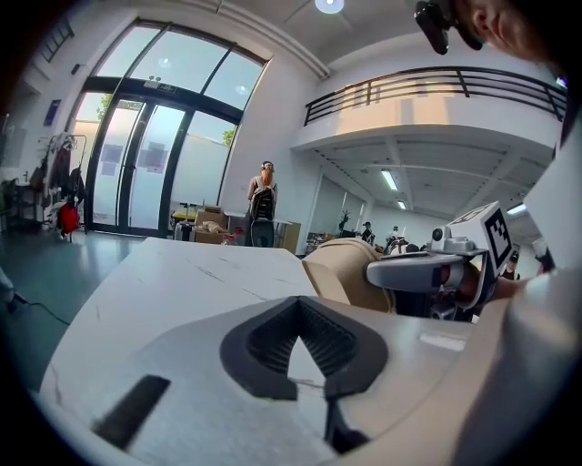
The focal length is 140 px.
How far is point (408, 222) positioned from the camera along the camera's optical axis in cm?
429.9

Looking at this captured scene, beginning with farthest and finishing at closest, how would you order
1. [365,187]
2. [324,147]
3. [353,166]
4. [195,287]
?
[365,187], [353,166], [324,147], [195,287]

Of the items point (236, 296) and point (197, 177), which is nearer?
point (236, 296)

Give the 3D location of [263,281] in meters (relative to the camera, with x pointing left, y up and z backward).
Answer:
(0.100, -0.161, -0.422)

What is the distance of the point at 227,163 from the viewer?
7.450 feet

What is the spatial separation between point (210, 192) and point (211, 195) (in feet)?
0.181

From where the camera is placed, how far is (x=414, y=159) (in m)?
2.055

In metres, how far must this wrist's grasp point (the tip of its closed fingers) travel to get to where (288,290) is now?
0.322

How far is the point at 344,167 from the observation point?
374.6cm

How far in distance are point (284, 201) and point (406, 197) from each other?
14.546ft

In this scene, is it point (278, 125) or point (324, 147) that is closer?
point (278, 125)

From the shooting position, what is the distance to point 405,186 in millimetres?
3247

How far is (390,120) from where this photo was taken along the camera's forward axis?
4.053 ft

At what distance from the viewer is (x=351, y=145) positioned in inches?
95.25

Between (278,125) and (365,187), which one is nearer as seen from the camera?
(278,125)

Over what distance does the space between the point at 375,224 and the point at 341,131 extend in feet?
14.665

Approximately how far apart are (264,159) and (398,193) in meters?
4.527

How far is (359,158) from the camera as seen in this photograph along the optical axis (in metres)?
2.880

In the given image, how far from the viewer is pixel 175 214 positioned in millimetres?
1802

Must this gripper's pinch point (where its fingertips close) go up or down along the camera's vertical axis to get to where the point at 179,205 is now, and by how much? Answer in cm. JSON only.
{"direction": "up", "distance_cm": 53.6}

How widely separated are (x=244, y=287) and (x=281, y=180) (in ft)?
9.381

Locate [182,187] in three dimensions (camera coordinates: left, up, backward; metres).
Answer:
(2.013, 0.789, -2.006)

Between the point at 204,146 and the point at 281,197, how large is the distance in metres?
1.893

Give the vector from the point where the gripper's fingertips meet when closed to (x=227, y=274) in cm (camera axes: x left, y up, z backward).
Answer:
(22.1, -8.3, -29.4)

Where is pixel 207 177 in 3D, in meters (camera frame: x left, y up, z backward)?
(1.626, 1.030, -2.232)

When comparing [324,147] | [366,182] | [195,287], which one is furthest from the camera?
[366,182]

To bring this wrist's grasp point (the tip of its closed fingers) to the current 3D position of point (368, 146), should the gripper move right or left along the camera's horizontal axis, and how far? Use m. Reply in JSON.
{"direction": "right", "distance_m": 1.439}
